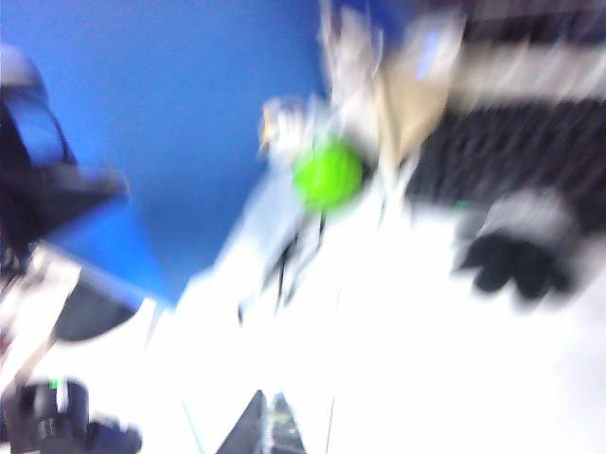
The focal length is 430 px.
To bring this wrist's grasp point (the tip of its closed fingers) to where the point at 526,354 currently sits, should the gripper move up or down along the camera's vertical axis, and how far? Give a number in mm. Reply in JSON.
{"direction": "down", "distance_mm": 50}

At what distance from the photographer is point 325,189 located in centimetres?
47.3

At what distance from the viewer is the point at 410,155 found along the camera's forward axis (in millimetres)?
479

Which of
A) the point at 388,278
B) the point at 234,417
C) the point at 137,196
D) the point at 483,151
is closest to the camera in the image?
the point at 483,151

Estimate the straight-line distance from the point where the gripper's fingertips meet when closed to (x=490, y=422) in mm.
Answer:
246

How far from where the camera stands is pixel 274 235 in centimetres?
52.1

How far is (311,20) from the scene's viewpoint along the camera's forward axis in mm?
587

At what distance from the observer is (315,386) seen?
395 mm

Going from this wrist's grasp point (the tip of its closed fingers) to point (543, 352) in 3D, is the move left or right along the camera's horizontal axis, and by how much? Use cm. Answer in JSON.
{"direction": "right", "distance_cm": 16.4}

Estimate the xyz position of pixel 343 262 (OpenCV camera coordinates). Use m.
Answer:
(0.037, 0.040, 0.461)

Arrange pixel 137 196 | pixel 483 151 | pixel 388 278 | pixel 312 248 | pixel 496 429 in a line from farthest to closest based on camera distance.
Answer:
pixel 137 196 → pixel 312 248 → pixel 388 278 → pixel 483 151 → pixel 496 429

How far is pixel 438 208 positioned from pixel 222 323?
0.994ft

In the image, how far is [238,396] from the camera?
45.5cm

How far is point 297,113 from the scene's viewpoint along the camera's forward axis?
1.908 ft

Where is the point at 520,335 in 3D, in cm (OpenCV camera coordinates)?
(14.7, 7.7, 30.1)

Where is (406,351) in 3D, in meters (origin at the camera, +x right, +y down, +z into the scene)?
(0.080, 0.103, 0.353)

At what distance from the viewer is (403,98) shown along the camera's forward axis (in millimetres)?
439

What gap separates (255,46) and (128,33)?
0.15m

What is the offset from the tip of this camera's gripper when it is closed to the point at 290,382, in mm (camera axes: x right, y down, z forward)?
(-9, 115, 321)

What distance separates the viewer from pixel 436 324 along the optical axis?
1.143 ft

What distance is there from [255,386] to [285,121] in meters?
0.32

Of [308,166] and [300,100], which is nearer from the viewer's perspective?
[308,166]

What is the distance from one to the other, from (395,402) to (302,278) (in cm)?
18.7

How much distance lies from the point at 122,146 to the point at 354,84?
28.8 centimetres

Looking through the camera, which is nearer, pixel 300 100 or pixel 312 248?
pixel 312 248

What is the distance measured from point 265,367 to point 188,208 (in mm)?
251

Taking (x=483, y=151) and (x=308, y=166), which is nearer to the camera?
(x=483, y=151)
